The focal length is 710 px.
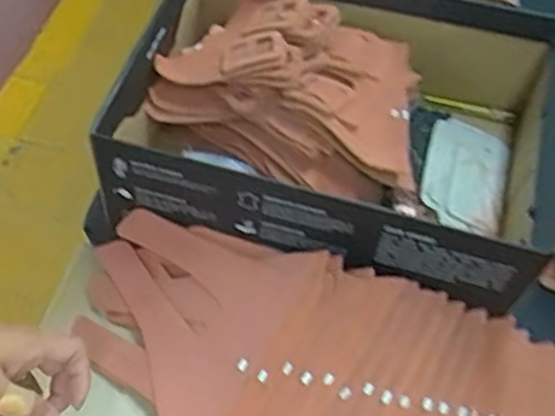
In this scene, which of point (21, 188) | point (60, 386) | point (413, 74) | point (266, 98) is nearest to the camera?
point (60, 386)

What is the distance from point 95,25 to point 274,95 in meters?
1.539

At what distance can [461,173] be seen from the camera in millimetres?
655

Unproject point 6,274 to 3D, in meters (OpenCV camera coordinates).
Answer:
(-0.591, 0.143, 1.492)

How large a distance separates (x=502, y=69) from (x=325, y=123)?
0.188 m

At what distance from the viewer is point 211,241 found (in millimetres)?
566

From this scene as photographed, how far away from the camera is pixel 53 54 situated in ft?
6.856

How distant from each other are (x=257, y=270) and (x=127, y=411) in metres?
0.154

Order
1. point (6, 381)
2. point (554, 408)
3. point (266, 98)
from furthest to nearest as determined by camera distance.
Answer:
point (266, 98) → point (554, 408) → point (6, 381)

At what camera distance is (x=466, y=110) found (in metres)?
0.712

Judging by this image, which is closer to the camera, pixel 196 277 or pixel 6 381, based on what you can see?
pixel 6 381

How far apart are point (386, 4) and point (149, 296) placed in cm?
32.7

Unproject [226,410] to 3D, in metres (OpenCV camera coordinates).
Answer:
(-0.038, 0.150, 0.518)

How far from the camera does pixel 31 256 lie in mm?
1504

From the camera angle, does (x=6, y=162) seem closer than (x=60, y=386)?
No

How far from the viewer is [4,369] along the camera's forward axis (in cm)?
42.7

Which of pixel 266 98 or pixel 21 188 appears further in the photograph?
pixel 21 188

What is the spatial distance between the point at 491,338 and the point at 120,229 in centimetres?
30.3

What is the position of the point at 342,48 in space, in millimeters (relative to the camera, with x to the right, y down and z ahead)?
(54, -137, 644)

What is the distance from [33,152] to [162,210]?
1154 mm

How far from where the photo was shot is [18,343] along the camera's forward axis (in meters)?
0.439

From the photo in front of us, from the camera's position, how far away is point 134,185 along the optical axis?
55.1 cm

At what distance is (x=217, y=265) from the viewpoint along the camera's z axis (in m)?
0.562
